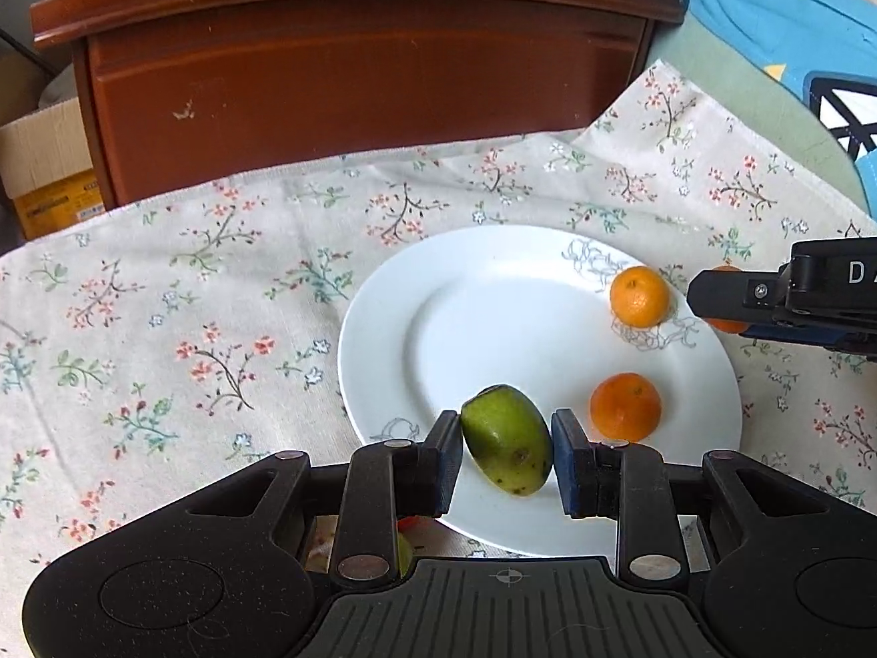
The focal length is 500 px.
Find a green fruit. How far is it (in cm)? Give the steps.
Position in the image: (507, 447)
Edge pixels: (472, 456), (547, 425)
Size in pixels = sqrt((547 - 472)**2 + (456 - 425)**2) = 81 px
Real size ~ 2.4 cm
Depth = focal length * real size / size in pixels = 500 * 2.4 / 81 = 14.8 cm
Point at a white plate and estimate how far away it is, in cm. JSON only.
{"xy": [390, 308], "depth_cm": 24.4}
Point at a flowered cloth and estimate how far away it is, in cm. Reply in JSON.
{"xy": [175, 275], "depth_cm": 24.3}
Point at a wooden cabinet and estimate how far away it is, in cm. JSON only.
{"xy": [350, 62], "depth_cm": 28.7}
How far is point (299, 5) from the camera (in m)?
0.240
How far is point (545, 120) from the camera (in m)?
0.407
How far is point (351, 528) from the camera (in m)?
0.071
